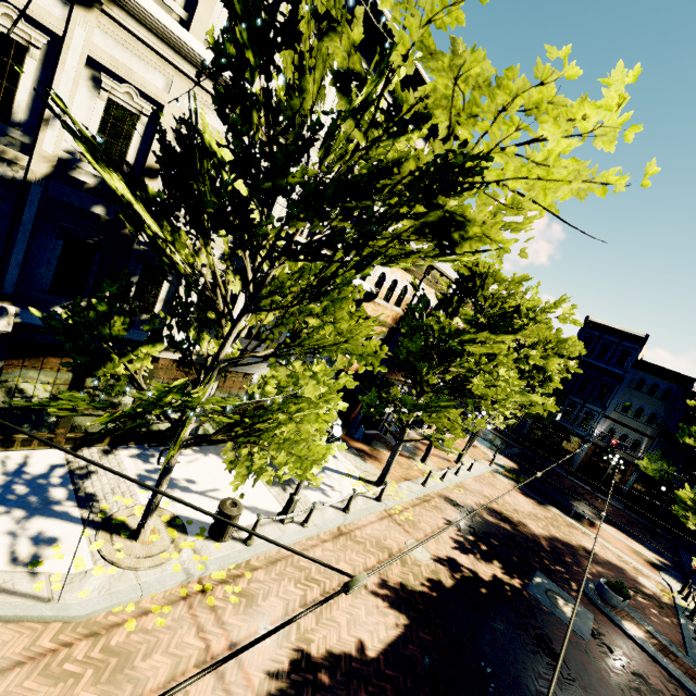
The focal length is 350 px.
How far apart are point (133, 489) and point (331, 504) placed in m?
5.60

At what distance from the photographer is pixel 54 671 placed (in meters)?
5.33

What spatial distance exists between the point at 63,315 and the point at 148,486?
5.49 m

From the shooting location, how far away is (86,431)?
379 inches

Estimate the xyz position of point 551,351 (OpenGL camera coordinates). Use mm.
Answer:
(12360, -231, -21094)

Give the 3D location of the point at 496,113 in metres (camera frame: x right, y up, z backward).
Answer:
(1.58, 2.49, -3.69)

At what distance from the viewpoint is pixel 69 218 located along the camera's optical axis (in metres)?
7.56

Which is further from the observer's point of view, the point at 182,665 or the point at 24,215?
the point at 24,215

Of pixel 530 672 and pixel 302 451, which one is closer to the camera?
pixel 302 451

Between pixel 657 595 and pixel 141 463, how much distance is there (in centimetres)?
2320

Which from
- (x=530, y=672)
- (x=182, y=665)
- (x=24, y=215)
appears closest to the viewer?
(x=182, y=665)

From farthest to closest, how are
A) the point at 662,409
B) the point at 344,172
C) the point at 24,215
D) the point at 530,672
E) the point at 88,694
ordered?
the point at 662,409 > the point at 530,672 > the point at 24,215 > the point at 88,694 > the point at 344,172

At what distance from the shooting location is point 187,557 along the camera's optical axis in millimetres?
7895

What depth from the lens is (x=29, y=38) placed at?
6.17m

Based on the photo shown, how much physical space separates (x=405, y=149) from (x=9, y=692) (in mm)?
9214

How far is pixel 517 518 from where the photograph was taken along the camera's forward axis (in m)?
18.0

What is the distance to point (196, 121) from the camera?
5680 mm

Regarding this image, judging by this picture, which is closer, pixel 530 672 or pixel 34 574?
pixel 34 574

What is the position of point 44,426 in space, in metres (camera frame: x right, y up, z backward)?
(-7.76, -2.01, -8.88)

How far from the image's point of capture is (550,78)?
128 inches

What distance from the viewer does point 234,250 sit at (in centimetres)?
512

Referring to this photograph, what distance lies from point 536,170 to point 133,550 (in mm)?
9937

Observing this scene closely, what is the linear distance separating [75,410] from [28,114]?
22.0 feet
